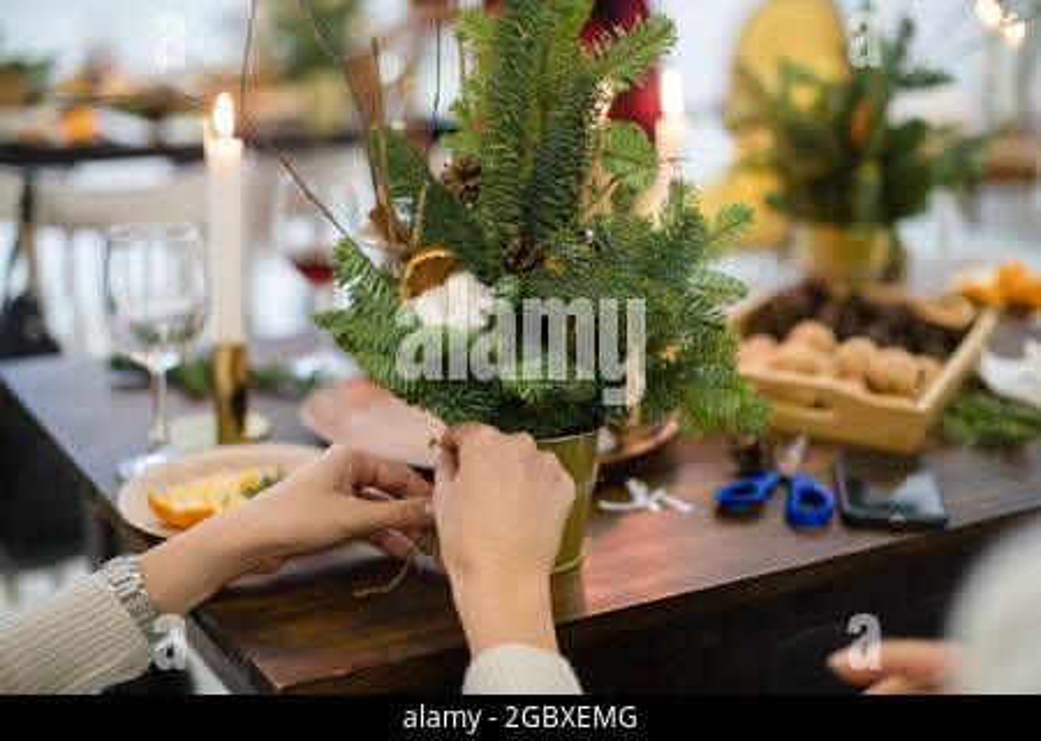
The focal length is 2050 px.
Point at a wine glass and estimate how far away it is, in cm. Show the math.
Location: (156, 311)
Opposite edges: (151, 464), (156, 223)
Span in the image = √((156 - 151)² + (464 - 223)²) = 241 px
Real span ≈ 22.6 cm
Depth = focal length · real span / span in the image = 2050 · 22.6 / 241 = 192.2 cm
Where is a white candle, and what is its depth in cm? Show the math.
Location: (225, 221)
Opposite edges: (220, 93), (230, 343)
Span in the image = √((230 - 220)² + (343 - 93)²) = 250 px
Real span ≈ 23.7 cm
Depth = focal length · real span / span in the image = 2050 · 23.7 / 250 = 194.3 cm
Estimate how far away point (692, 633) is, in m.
2.004
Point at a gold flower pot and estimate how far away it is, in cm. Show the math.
Location: (584, 487)
Opposite edges: (572, 568), (577, 436)
Span in the image = √((577 - 572)² + (568 - 436)²) = 132 px
Real span ≈ 10.6 cm
Depth = focal length · real span / span in the image = 2050 · 10.6 / 132 = 164.6 cm
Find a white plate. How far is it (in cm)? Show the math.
Location: (197, 471)
Opposite edges: (116, 505), (318, 448)
Span in the image = √((318 - 116)² + (505 - 448)²) = 210 px
Real span ≈ 18.8 cm
Depth = focal length · real span / span in the image = 2050 · 18.8 / 210 = 183.5 cm
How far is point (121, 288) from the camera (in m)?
1.924
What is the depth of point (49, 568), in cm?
228.4
